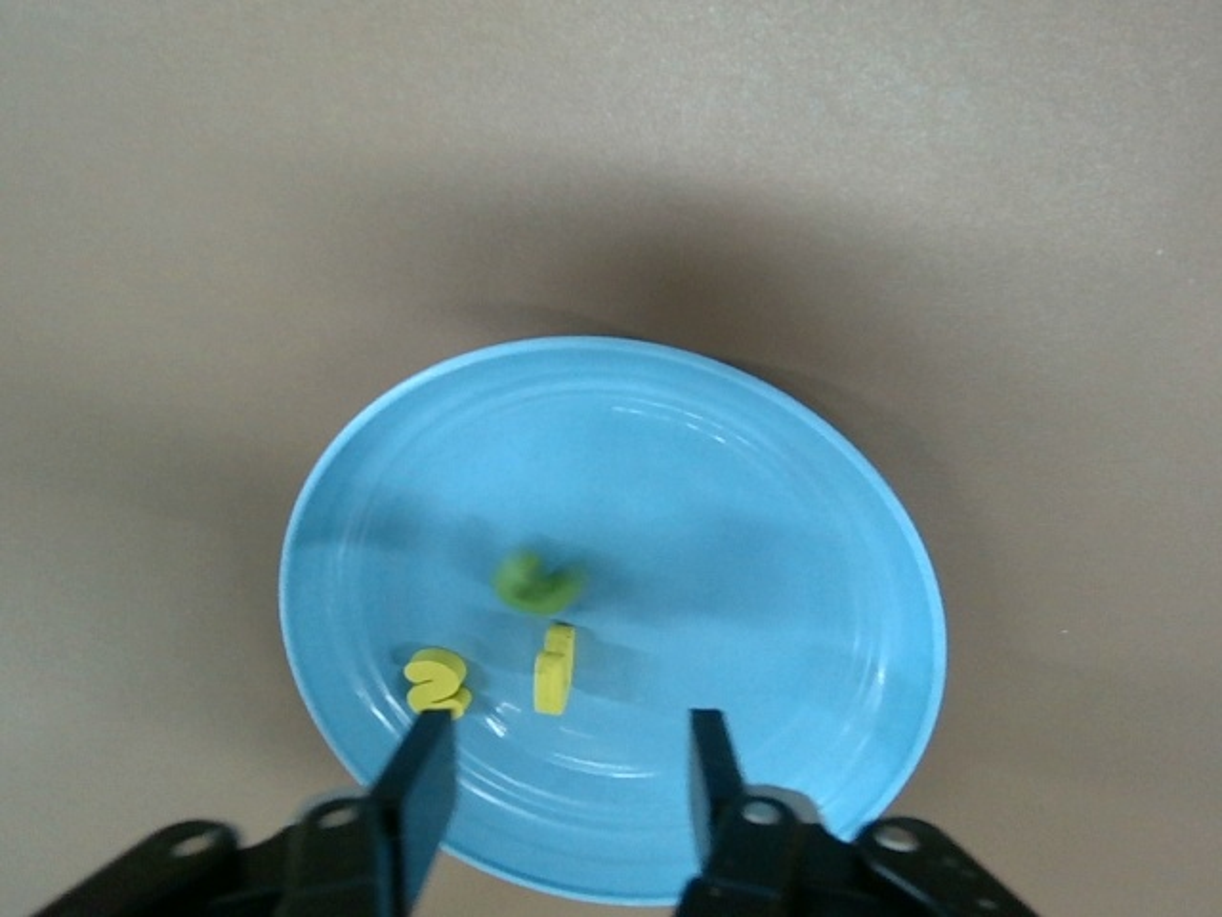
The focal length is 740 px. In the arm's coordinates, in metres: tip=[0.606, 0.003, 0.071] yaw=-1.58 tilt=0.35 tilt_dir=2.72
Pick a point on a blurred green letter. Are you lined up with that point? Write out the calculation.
Blurred green letter: pixel (535, 575)
Going straight down, the gripper lands at: (617, 574)
Gap right in the picture ≈ -0.026 m
Gap up in the picture ≈ -0.002 m
Picture right, in the arm's axes = (cos(yaw), sin(yaw)) = (cos(-1.58), sin(-1.58)) = (-0.009, -1.000)
Picture up, in the arm's axes = (-sin(yaw), cos(yaw)) = (1.000, -0.009)
Move = gap right × picture right + gap up × picture up = -0.026 × (-0.009, -1.000) + (-0.002) × (1.000, -0.009) = (-0.002, 0.026) m
New position = tip + move = (0.606, 0.003) + (-0.002, 0.026) = (0.604, 0.029) m
Length of the move = √((-0.002)² + 0.026²) = 0.026 m
Lined up (within 0.02 m)? 0.026 ≥ 0.02, so no
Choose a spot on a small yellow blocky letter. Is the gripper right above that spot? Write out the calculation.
Small yellow blocky letter: pixel (556, 671)
Going straight down, the gripper lands at: (617, 574)
Gap right in the picture ≈ -0.017 m
Gap up in the picture ≈ -0.026 m
Picture right, in the arm's axes = (cos(yaw), sin(yaw)) = (cos(-1.58), sin(-1.58)) = (-0.009, -1.000)
Picture up, in the arm's axes = (-sin(yaw), cos(yaw)) = (1.000, -0.009)
Move = gap right × picture right + gap up × picture up = -0.017 × (-0.009, -1.000) + (-0.026) × (1.000, -0.009) = (-0.026, 0.017) m
New position = tip + move = (0.606, 0.003) + (-0.026, 0.017) = (0.580, 0.020) m
Length of the move = √((-0.026)² + 0.017²) = 0.031 m
Lined up (within 0.02 m)? 0.031 ≥ 0.02, so no
